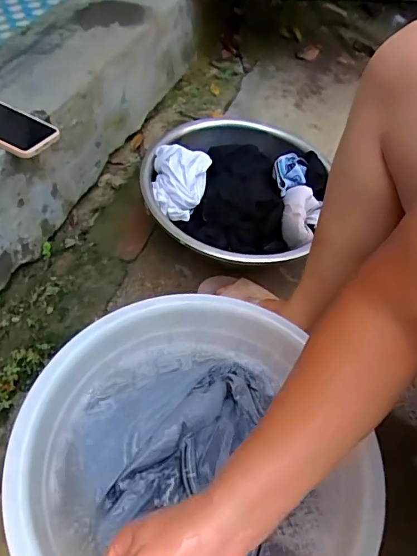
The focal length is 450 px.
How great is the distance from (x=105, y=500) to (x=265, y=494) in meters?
0.25

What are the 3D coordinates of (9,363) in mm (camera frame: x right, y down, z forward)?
(-297, 128, 665)

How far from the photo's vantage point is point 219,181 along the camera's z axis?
2.808 ft

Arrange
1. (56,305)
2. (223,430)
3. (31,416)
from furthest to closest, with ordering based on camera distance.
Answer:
(56,305) → (223,430) → (31,416)

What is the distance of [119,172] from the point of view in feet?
3.27

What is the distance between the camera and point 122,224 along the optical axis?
89.1 centimetres

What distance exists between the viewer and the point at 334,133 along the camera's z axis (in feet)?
3.65

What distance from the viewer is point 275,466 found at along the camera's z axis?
0.33 meters

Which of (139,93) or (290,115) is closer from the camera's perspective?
(139,93)

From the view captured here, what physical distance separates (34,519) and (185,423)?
7.60 inches

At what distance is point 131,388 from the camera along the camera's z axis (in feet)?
1.93

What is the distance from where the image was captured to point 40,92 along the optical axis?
2.549 ft

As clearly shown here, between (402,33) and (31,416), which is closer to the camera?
(402,33)

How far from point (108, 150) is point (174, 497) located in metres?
0.71

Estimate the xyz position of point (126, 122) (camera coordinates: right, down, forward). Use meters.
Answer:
(-0.182, -0.345, 0.988)

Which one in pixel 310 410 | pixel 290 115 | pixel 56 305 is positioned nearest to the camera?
pixel 310 410

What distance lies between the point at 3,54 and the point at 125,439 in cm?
74.5

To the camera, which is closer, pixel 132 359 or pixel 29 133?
pixel 132 359

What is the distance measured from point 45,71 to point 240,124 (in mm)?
389

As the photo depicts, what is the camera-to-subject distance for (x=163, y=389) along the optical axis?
0.59 metres

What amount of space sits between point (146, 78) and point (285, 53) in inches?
20.73

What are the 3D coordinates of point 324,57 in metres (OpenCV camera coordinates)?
(0.363, -0.688, 1.393)

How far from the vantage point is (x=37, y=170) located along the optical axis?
760 mm
